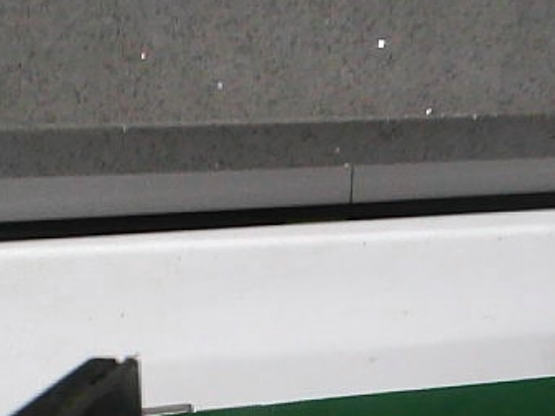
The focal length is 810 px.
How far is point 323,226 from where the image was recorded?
1.873 feet

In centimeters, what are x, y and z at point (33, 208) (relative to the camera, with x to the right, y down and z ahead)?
(-16.1, 0.0, 56.2)

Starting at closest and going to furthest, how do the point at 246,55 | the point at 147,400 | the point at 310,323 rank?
the point at 147,400, the point at 310,323, the point at 246,55

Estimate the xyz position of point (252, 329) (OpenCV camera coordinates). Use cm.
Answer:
(-1.5, 7.6, 50.9)

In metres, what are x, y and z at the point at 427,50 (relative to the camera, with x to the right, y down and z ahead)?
(0.104, -0.110, 0.556)

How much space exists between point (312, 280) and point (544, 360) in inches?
6.20

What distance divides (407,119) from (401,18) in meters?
0.112

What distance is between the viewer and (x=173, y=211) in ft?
1.879

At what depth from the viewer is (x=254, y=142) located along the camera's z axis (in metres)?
0.516

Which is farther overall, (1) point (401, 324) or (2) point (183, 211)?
(2) point (183, 211)

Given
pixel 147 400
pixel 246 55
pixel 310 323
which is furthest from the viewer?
pixel 246 55

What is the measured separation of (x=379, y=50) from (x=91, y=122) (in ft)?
0.648

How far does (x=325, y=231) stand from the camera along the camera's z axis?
0.568 m

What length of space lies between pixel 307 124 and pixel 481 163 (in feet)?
0.433

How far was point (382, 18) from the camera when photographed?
22.94 inches

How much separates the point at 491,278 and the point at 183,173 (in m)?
0.216

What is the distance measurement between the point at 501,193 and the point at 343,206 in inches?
4.59

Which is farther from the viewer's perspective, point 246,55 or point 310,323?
point 246,55

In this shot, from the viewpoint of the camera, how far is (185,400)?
0.475 m

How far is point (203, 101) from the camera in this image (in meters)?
0.518

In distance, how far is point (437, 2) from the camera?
23.53 inches

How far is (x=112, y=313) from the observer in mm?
523

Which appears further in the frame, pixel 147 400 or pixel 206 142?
pixel 206 142
